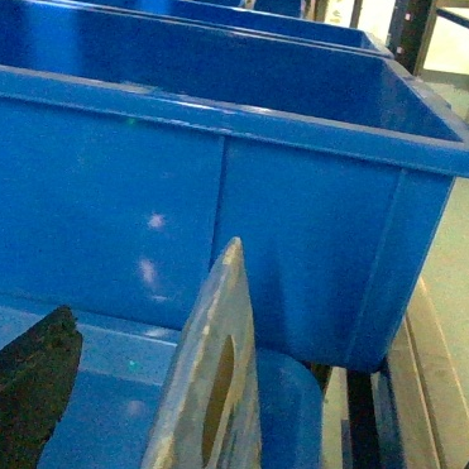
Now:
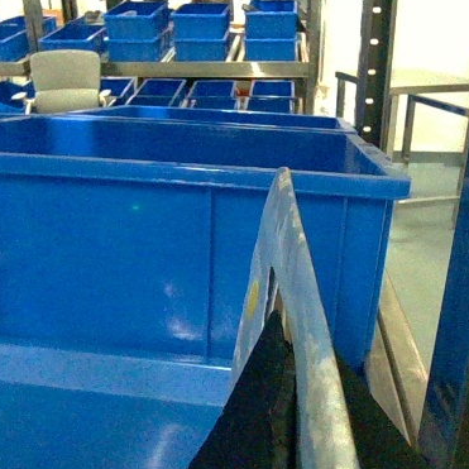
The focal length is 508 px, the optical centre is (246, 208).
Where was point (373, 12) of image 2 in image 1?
out of view
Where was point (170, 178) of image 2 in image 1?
[169, 118]
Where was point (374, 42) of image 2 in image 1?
out of view
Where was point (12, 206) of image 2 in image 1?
out of view
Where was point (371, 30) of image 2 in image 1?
out of view
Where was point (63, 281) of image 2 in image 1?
[25, 227]
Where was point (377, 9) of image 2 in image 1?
out of view
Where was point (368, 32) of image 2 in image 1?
out of view
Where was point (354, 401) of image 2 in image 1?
on the gripper
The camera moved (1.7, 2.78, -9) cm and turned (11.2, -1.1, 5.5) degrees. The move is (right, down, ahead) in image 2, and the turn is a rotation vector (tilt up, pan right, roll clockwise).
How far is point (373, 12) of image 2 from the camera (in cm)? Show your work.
In image 1: out of view, so can't triangulate
Depth ≈ 79.3 cm
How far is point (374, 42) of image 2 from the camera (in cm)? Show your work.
In image 1: out of view, so can't triangulate
Depth ≈ 80.7 cm
